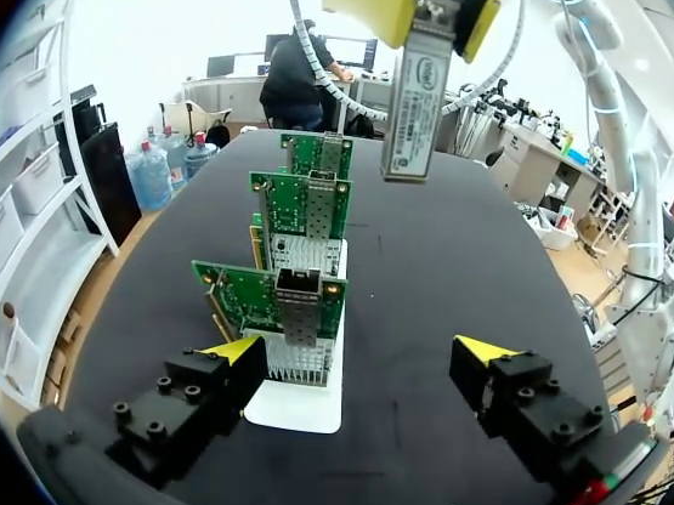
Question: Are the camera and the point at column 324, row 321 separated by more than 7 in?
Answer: nope

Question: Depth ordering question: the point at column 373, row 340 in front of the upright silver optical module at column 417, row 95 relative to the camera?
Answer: nope

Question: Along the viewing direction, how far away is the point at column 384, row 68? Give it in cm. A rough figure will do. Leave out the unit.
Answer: 221

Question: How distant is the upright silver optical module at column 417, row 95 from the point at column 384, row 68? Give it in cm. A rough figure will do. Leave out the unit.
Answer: 294

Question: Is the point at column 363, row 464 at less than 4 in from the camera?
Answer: nope

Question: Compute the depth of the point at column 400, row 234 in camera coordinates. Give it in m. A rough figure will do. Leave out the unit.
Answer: 0.36

